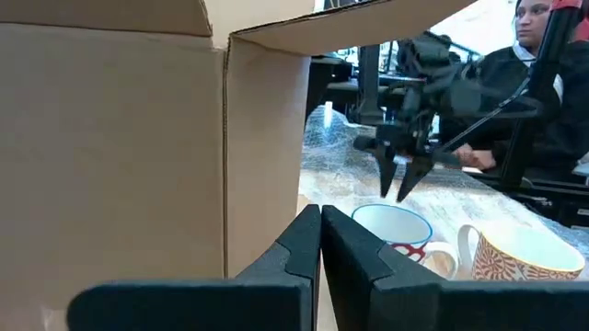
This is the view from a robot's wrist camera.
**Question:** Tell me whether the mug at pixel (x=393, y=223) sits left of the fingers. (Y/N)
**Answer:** N

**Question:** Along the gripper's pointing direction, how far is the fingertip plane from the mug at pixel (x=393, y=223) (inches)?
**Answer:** 8.0

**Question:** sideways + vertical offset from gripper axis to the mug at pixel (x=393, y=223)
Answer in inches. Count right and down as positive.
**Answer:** [3.9, 4.8]

